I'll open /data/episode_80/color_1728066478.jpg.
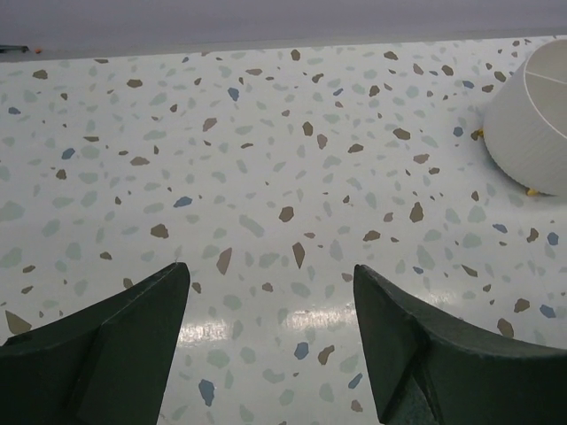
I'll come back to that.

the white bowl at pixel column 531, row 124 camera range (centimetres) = 32
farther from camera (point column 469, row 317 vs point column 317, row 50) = point column 317, row 50
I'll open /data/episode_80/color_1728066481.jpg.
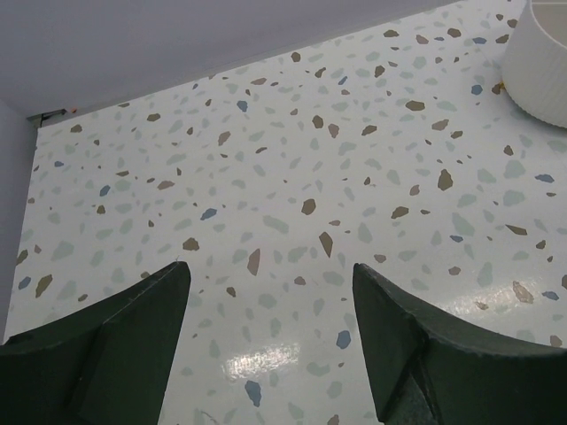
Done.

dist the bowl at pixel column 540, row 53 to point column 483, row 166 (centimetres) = 11
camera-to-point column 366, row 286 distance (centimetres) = 13
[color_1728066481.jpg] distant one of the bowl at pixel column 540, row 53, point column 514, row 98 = point column 514, row 98
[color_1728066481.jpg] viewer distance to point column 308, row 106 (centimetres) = 42
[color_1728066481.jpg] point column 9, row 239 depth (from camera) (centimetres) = 41
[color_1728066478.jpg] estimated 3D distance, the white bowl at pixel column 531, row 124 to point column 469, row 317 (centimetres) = 19
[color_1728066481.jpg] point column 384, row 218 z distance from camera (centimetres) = 34
